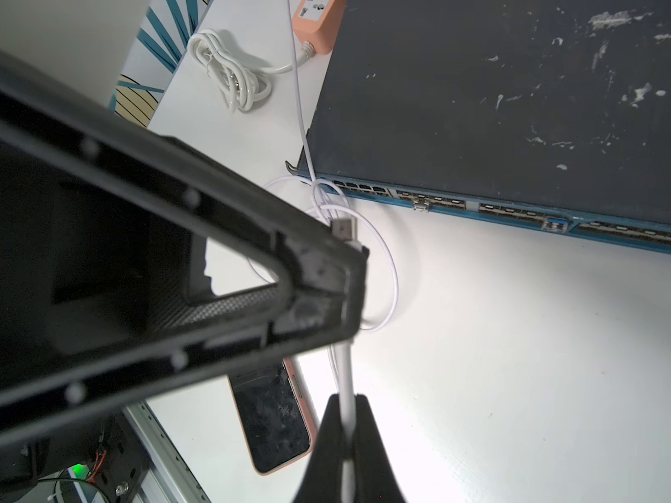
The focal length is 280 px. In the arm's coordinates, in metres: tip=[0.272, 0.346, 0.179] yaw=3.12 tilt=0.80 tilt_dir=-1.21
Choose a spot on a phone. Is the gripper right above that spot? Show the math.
Phone: at (273, 407)
Where the gripper would land: (418, 361)
Offset right in the picture ≈ -0.141 m
Offset up in the picture ≈ -0.044 m
Picture right, in the arm's axes = (cos(yaw), sin(yaw)) = (cos(3.12), sin(3.12)) = (-1.000, 0.022)
Picture up, in the arm's axes = (-sin(yaw), cos(yaw)) = (-0.022, -1.000)
Move = offset right × picture right + offset up × picture up = -0.141 × (-1.000, 0.022) + (-0.044) × (-0.022, -1.000) = (0.142, 0.041) m
Goal = tip + move = (0.272, 0.346) + (0.142, 0.041) = (0.414, 0.387) m
Length of the move = √(0.142² + 0.041²) = 0.148 m
Lined up (within 0.02 m)? 0.148 ≥ 0.02, so no
